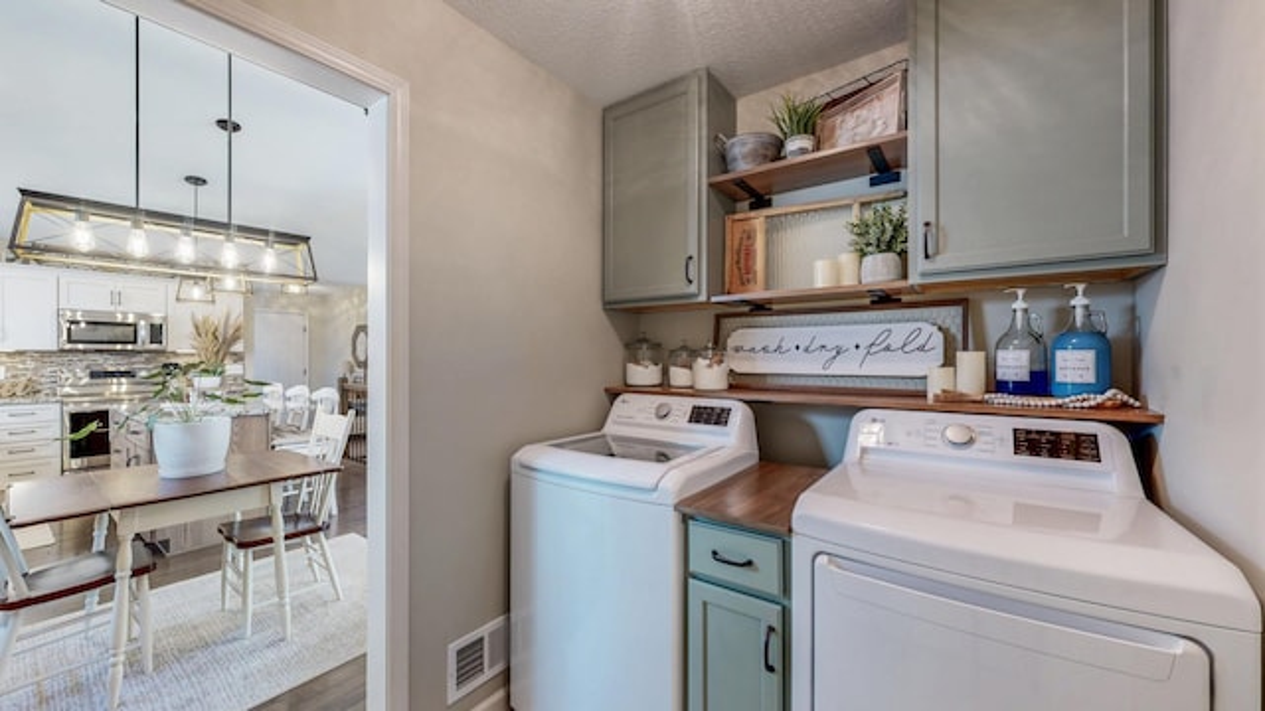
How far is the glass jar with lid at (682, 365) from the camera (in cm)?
202.5
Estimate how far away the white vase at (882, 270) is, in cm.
146.3
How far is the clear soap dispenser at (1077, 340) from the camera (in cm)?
125.0
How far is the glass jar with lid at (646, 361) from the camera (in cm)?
213.7
